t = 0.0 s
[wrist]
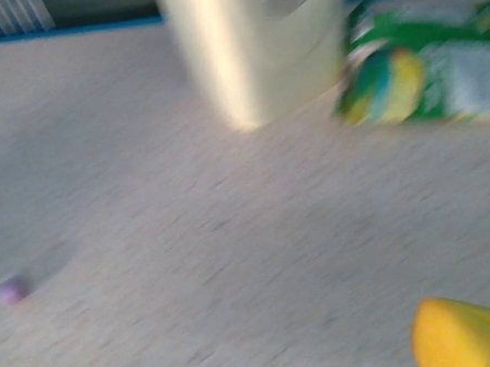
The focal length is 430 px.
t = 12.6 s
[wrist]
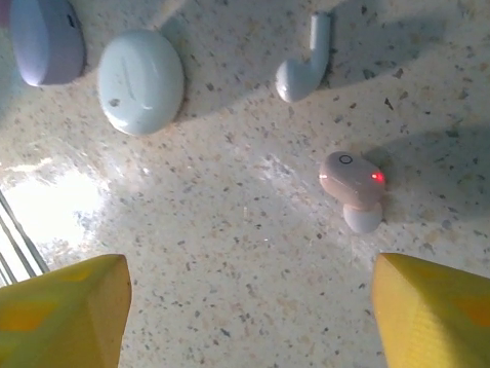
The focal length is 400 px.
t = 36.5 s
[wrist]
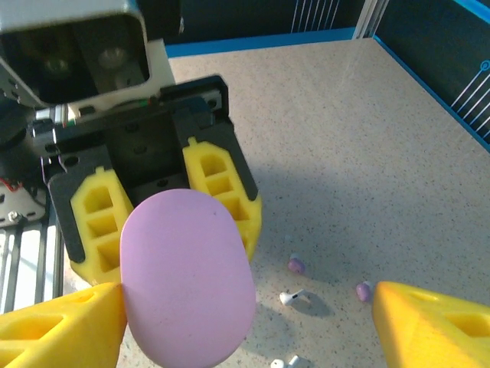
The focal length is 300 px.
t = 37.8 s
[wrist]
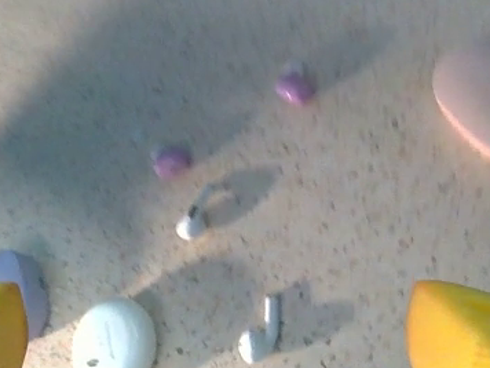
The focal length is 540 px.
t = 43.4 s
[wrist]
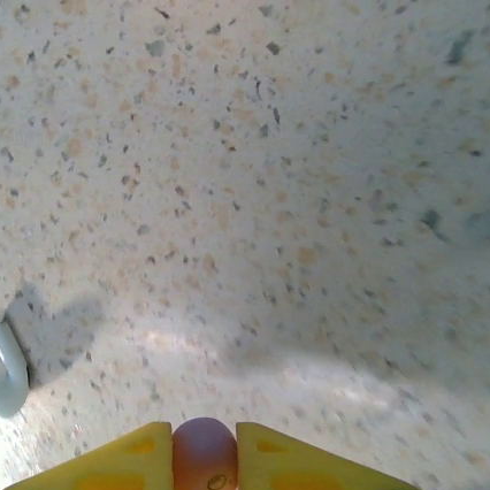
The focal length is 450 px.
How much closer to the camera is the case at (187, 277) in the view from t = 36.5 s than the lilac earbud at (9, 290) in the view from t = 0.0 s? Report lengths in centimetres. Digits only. 23.1
